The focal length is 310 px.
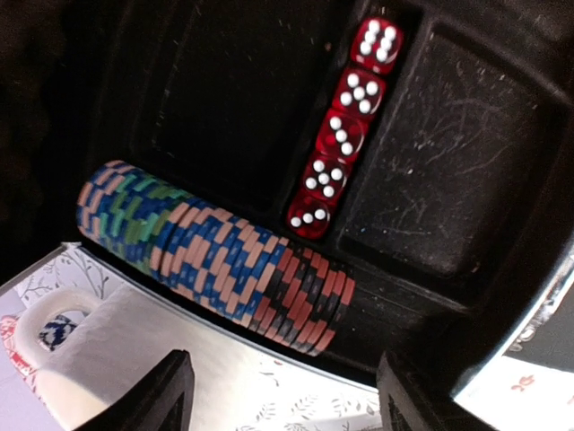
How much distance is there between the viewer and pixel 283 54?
110 mm

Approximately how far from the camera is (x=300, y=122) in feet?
0.384

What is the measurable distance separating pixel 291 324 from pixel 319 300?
13 millimetres

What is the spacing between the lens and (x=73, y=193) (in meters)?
0.114

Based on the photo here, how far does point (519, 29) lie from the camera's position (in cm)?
8.0

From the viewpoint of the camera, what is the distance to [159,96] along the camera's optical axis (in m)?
0.123

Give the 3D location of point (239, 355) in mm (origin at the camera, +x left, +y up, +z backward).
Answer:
(24, -75, -148)

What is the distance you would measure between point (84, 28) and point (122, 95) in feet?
0.111

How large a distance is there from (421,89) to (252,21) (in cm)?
7.3

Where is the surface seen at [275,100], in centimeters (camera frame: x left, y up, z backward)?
(0.4, 4.4, -11.7)

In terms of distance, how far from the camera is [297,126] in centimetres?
11.8

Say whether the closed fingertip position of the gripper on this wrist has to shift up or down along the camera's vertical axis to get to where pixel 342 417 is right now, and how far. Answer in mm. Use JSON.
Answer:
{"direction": "down", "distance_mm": 84}

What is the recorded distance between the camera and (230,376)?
13.4 cm

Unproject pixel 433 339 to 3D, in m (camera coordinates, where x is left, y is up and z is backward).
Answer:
(-0.076, -0.065, -0.134)

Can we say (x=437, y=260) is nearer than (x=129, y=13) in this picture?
No

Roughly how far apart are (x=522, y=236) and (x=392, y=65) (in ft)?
0.282

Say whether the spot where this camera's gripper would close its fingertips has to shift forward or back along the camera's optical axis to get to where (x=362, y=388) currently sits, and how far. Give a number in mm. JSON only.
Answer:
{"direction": "forward", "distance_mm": 26}

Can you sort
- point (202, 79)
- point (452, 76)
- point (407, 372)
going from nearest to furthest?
point (407, 372) < point (452, 76) < point (202, 79)

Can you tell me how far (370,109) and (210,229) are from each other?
0.070 metres

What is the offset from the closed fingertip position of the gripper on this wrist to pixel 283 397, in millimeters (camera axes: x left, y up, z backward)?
(1, -68, -79)

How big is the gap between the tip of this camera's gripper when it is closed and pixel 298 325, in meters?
0.015

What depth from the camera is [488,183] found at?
109 mm

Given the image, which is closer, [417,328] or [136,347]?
[136,347]

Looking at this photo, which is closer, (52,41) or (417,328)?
(52,41)

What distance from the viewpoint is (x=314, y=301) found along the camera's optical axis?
0.101m

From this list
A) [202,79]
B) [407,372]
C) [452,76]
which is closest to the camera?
[407,372]

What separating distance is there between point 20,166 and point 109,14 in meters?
0.072
